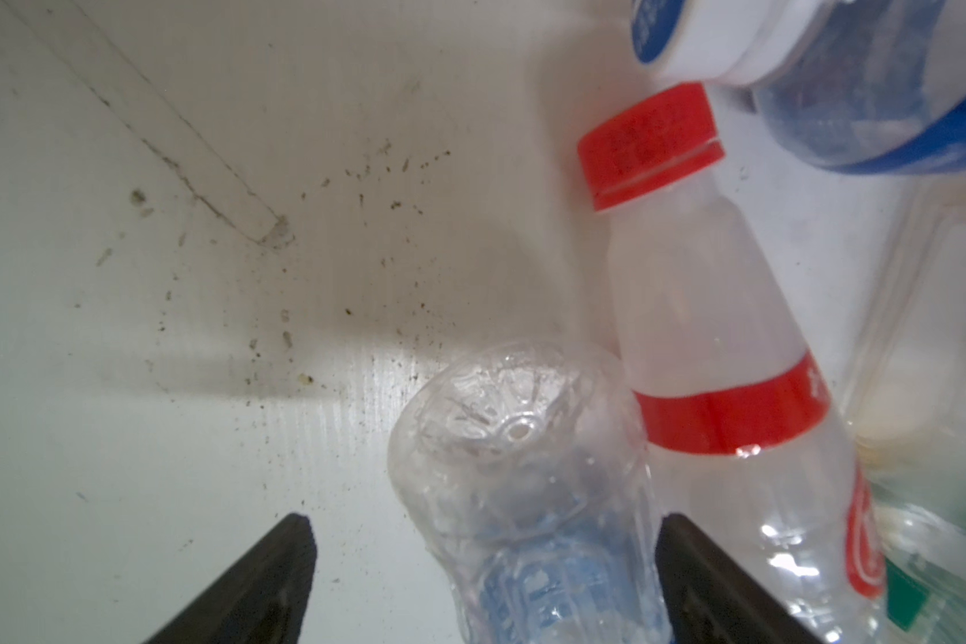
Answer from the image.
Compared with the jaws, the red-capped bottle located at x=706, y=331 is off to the right.
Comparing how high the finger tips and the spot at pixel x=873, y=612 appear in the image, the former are higher.
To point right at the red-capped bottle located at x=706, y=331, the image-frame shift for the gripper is up.
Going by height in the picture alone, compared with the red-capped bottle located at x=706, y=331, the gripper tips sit lower.
